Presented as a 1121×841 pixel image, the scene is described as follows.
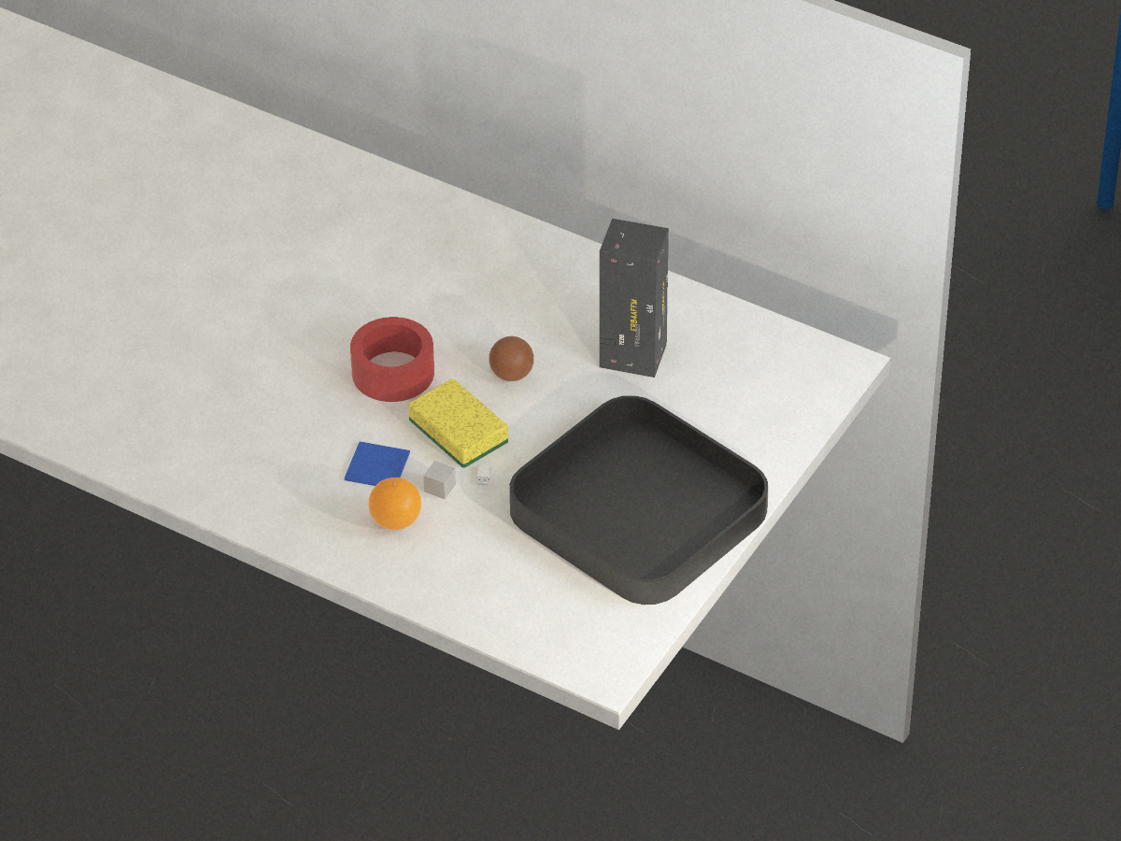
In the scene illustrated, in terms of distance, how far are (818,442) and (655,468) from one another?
0.208 m

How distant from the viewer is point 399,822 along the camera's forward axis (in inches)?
209.35

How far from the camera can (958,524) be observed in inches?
225.15

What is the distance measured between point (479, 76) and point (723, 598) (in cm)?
90.7

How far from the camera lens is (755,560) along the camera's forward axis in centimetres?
532.7

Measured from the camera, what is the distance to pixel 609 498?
4.546m

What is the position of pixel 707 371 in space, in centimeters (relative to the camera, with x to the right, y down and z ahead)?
(18.5, -6.2, 470.5)

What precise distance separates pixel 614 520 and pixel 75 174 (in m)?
0.958

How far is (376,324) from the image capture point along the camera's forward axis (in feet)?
15.420

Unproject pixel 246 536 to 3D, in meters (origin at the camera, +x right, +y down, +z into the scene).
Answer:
(-0.379, 0.140, 4.510)

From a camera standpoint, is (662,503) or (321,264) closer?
(662,503)

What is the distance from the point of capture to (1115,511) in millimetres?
5736

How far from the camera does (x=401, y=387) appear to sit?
4.654m

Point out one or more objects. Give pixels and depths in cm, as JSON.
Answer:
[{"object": "block", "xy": [439, 479], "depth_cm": 453.5}]

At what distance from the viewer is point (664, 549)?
14.715 feet

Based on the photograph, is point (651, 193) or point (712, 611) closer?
point (651, 193)

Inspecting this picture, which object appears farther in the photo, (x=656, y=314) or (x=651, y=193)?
(x=651, y=193)

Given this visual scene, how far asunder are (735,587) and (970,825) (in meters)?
0.476
